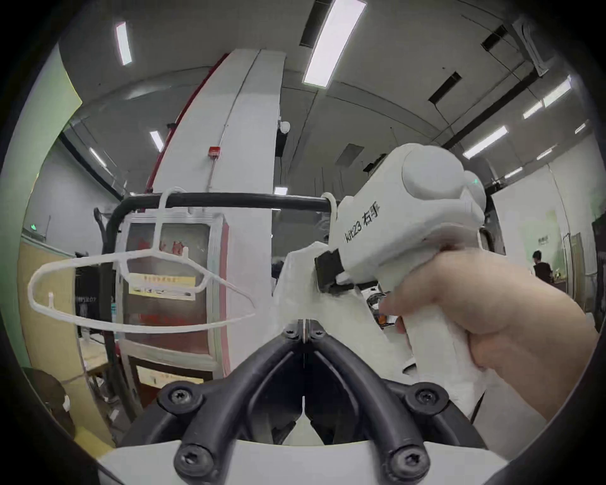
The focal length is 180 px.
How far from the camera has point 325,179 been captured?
18.141 ft

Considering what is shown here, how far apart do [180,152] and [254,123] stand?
0.737m

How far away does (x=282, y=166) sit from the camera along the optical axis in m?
4.877

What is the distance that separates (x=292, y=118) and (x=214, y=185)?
9.511 feet

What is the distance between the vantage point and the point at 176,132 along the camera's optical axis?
121.3cm

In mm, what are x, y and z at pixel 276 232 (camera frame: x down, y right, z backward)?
(-345, -887, -5788)

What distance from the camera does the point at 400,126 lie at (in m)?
3.390

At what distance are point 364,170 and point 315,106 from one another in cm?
337.5

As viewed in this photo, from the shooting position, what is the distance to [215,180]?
3.925 ft

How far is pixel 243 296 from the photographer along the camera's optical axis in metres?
1.053

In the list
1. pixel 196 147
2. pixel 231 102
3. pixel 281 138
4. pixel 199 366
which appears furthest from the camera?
pixel 281 138

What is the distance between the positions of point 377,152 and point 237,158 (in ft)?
15.313

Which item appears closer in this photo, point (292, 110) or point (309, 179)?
point (292, 110)

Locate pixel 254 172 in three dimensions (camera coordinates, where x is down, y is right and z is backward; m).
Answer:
(-0.546, -0.381, -1.295)

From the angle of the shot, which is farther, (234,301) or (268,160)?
(268,160)

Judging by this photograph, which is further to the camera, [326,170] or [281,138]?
[326,170]

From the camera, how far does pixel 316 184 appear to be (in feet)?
18.447

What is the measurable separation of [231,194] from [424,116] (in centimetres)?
544.9

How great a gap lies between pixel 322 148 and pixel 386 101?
213.6 cm

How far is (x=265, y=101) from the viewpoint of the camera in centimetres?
154.9

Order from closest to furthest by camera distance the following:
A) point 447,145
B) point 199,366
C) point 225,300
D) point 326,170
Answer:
1. point 199,366
2. point 225,300
3. point 447,145
4. point 326,170

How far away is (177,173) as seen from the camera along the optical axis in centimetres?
112.7

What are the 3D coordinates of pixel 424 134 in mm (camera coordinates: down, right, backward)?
(-2871, 3213, -3480)
